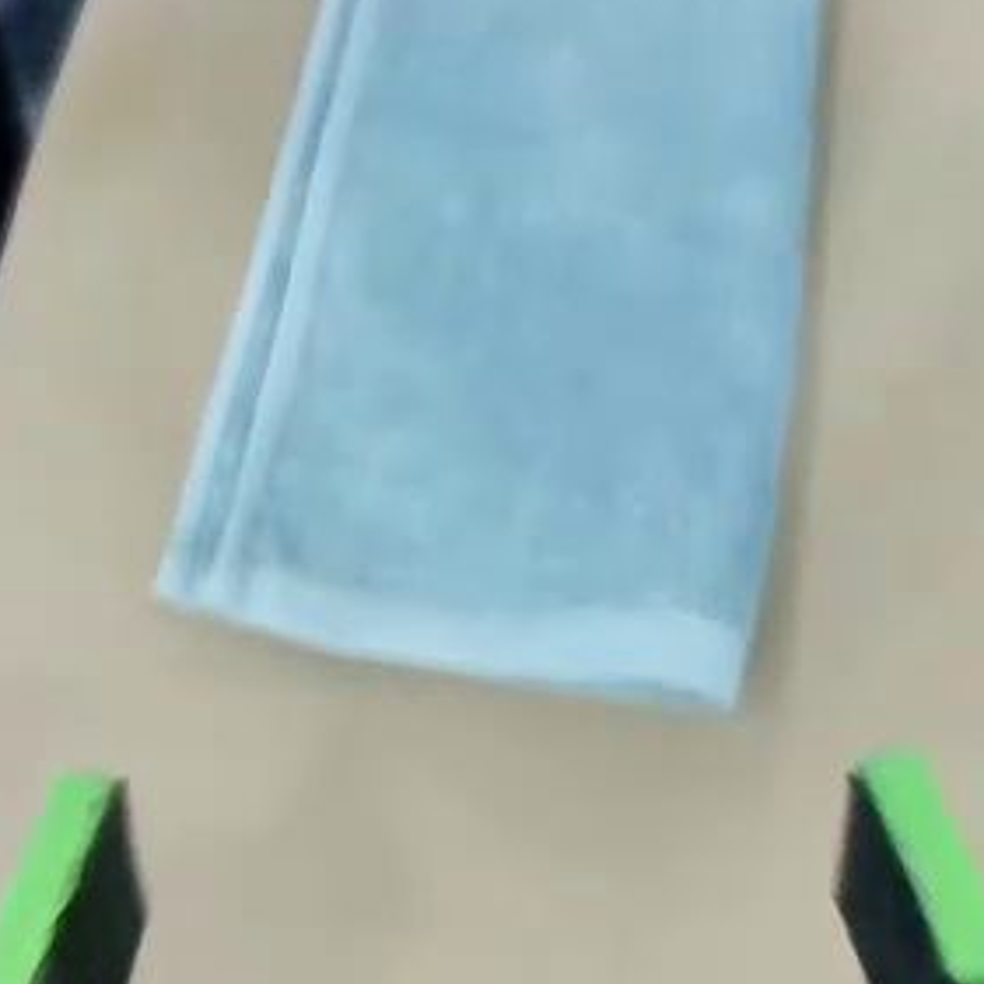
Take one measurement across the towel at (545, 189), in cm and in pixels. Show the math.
Physical span ~ 17.7 cm
Opposite edges: (282, 147), (811, 232)
Apparent span = sqrt((811 - 282)**2 + (232 - 147)**2) = 536 px
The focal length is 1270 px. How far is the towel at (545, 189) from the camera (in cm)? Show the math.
Depth = focal length * physical span / apparent span = 1270 * 17.7 / 536 = 41.9 cm
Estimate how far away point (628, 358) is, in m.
0.383
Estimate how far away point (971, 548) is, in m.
0.358
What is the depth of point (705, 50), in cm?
41.4
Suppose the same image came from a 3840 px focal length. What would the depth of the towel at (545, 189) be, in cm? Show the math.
Depth = focal length * physical span / apparent span = 3840 * 17.7 / 536 = 126.8 cm
